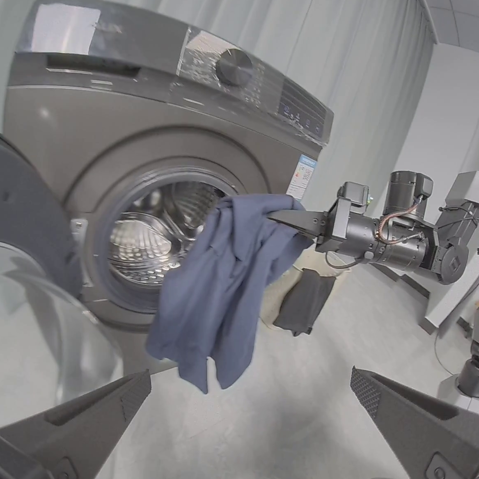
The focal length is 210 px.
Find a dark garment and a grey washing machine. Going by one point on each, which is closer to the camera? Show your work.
Dark garment: pixel (302, 305), depth ~ 80.7 cm
Grey washing machine: pixel (144, 119), depth ~ 23.8 cm
Comparison: 23.8 < 80.7
Answer: grey washing machine
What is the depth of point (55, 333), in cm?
20.8
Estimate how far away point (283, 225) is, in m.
0.27
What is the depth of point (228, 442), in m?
0.51
